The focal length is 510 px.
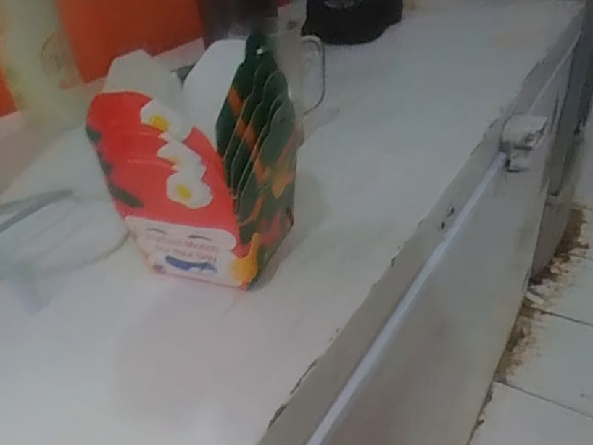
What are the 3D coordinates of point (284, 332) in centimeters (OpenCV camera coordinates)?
(-0.9, 7.9, 36.4)

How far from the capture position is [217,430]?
0.297 m

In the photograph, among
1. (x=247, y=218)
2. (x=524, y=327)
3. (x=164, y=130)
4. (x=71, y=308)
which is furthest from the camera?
(x=524, y=327)

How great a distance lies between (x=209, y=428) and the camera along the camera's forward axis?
29.9 centimetres

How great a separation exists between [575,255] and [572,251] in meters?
0.029

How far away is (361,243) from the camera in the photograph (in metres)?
0.421

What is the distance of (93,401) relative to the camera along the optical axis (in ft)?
1.017

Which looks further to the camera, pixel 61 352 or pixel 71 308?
pixel 71 308

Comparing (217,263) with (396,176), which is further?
(396,176)

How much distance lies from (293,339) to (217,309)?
0.062 m

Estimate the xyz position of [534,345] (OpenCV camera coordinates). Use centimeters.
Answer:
(65.1, 33.6, 138.3)

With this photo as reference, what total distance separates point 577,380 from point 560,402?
0.305ft

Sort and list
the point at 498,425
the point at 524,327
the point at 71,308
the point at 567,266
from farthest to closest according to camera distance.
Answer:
1. the point at 567,266
2. the point at 524,327
3. the point at 498,425
4. the point at 71,308

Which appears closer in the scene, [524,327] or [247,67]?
[247,67]

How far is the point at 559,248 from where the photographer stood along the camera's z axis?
1.504 metres

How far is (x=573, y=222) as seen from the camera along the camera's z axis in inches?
59.35

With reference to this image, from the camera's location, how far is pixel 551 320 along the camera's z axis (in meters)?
1.465

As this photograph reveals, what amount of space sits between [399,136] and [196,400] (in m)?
0.777

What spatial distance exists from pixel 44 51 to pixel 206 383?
513 millimetres

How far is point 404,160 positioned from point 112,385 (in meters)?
0.891

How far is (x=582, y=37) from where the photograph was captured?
36.07 inches

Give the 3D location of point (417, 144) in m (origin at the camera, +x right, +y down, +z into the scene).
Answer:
(0.245, -0.157, 1.022)

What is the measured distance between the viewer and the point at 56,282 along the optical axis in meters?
0.413
